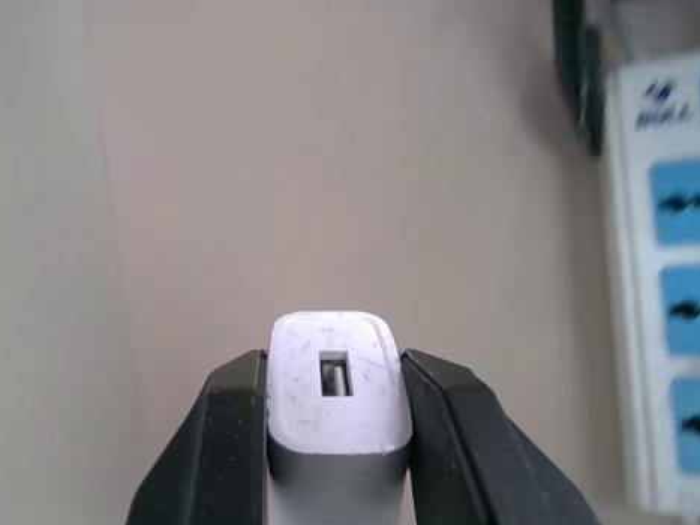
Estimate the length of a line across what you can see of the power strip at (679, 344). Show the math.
Physical size ≈ 17.4 cm
Endpoints: (679, 59), (679, 515)
Size in pixels = 515 - 59 = 456 px
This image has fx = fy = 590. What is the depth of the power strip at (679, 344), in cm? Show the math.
Distance from the camera = focal length × physical size / size in pixels = 590 × 17.4 / 456 = 22.5 cm
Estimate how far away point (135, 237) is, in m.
0.337
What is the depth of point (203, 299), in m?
0.314
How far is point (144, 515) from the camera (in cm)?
6.4
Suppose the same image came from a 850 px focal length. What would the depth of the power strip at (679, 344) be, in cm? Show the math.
Distance from the camera = focal length × physical size / size in pixels = 850 × 17.4 / 456 = 32.4 cm
